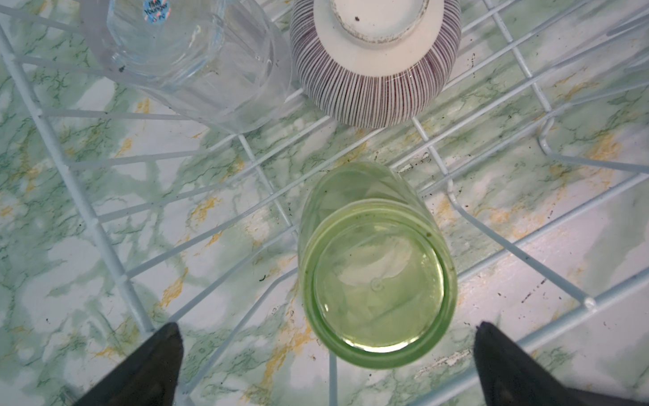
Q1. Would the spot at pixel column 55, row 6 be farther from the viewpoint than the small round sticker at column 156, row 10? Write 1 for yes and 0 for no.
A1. 1

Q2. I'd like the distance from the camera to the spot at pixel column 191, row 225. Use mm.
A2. 250 millimeters.

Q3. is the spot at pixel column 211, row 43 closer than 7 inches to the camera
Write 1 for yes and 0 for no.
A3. 1

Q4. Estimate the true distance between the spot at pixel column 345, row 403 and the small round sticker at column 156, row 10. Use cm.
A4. 27.4 centimeters.

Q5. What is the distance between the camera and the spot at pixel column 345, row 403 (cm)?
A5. 25.3 centimeters.

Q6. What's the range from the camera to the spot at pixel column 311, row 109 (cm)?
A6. 23.1 centimeters.

